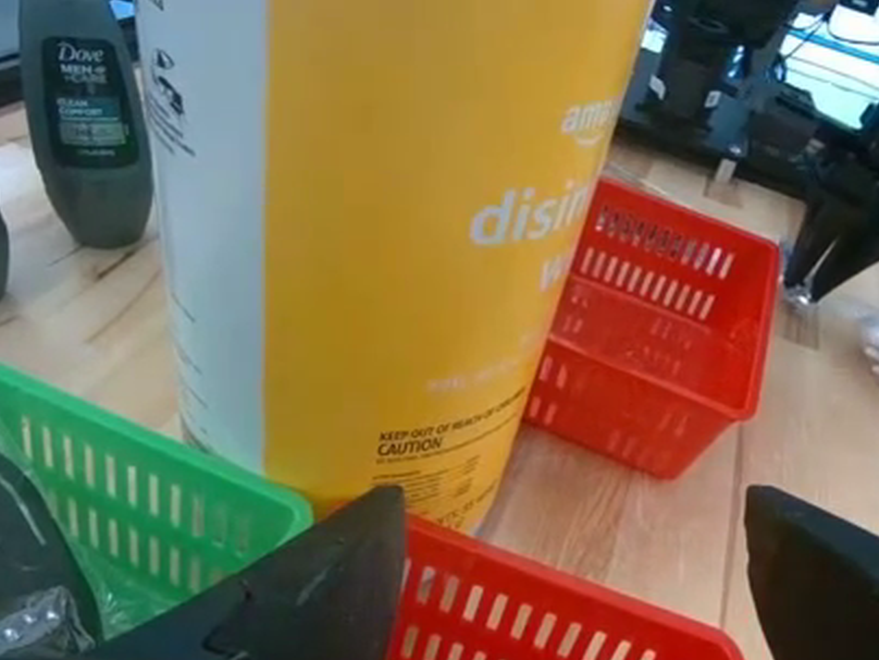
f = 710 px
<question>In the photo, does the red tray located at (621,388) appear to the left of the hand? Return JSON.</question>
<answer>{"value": false}</answer>
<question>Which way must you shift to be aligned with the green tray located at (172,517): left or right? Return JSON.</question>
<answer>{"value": "left"}</answer>
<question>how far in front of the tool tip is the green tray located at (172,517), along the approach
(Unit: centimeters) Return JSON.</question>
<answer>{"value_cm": 8.1}</answer>
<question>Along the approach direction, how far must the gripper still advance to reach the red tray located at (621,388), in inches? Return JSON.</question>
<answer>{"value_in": 6.2}</answer>
